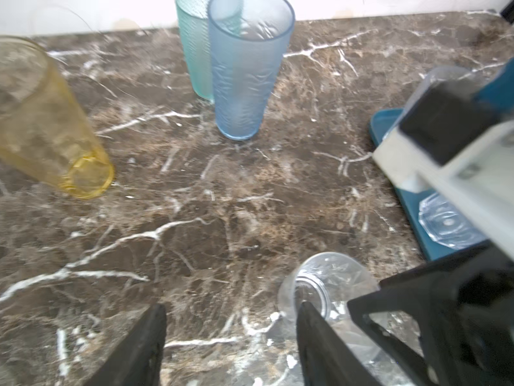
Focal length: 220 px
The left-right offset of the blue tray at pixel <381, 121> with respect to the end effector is 23.6 centimeters to the right.
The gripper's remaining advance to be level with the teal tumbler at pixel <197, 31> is 23.8 centimeters.
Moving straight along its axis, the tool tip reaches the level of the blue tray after 28.5 centimeters.
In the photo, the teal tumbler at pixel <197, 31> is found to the left of the gripper.
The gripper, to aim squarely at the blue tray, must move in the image up.
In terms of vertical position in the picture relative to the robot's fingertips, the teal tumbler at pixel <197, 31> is further up.
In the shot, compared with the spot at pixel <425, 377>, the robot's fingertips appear higher.
